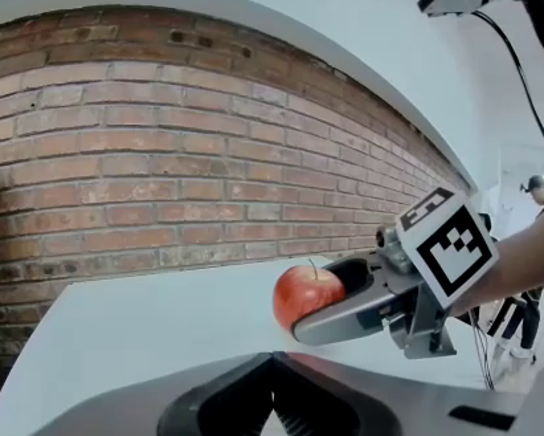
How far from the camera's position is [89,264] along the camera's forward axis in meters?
0.388

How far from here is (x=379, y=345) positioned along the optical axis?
260 mm

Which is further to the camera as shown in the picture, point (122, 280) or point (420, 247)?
point (122, 280)

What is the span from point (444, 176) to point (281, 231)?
163.8cm

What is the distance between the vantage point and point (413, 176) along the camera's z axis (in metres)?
1.089

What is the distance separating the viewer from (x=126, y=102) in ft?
1.325

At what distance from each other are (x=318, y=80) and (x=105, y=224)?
78.2 centimetres

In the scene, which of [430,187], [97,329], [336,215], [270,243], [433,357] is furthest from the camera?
[430,187]

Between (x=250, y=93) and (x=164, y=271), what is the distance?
55.0 cm

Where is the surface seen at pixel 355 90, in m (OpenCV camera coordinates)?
(0.330, -0.530, 0.749)

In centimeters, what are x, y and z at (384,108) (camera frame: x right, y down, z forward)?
(52.0, -54.1, 85.6)

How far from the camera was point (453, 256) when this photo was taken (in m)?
0.113

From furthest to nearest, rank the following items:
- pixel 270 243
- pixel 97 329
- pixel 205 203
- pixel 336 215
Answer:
pixel 336 215, pixel 270 243, pixel 205 203, pixel 97 329

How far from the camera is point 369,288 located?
0.153 metres

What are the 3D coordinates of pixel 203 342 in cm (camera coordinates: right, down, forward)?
(-10.7, 18.5, 25.6)

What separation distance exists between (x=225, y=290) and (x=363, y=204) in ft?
2.323

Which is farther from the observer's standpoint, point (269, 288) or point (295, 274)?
point (269, 288)

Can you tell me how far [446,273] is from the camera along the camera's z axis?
11.3 centimetres

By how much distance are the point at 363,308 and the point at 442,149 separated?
1.596 meters

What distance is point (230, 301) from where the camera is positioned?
15.33 inches

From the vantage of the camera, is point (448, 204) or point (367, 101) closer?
point (448, 204)

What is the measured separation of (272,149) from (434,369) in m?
0.644

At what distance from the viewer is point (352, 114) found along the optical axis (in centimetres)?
75.9
